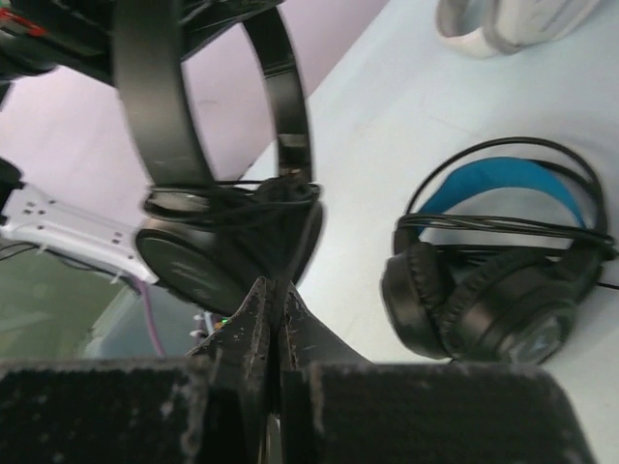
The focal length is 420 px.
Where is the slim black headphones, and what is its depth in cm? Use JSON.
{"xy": [225, 234], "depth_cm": 17.4}
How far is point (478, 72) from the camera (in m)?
0.50
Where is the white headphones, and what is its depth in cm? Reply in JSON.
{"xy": [521, 23], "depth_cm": 42.0}
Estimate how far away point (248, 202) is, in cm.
18.3
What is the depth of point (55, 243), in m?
0.51
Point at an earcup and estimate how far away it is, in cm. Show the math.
Pixel: (416, 280)
Opposite edges: (412, 350), (421, 241)
Apparent size = sqrt((421 - 412)**2 + (350 - 241)**2) = 109 px
Physical size ~ 9.3 cm
Distance from the camera = focal length * physical size / apparent size = 420 * 9.3 / 109 = 35.8 cm
